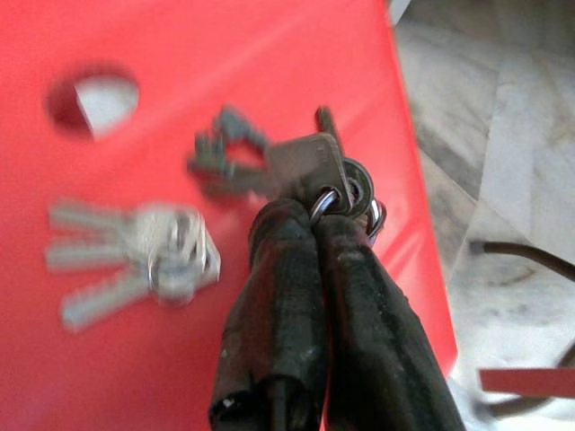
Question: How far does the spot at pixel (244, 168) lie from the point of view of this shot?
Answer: ~12.0 centimeters.

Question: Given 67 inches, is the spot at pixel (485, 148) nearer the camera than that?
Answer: Yes.

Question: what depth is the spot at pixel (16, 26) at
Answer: ~11.7 centimeters.

